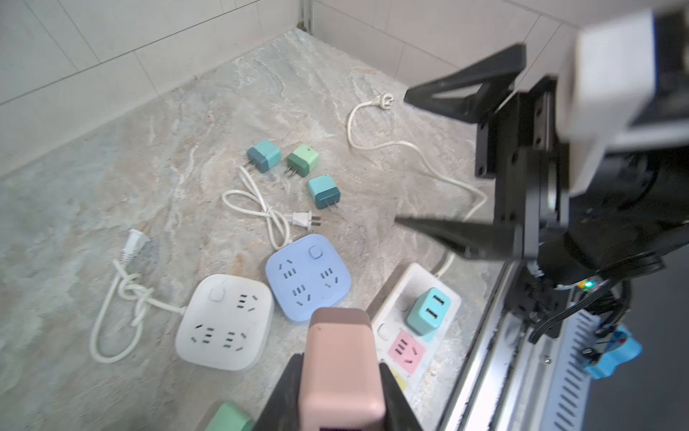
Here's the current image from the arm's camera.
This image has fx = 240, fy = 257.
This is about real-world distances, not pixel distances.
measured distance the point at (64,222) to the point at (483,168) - 561 millimetres
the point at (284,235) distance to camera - 353 millimetres
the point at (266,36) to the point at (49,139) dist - 524 millimetres
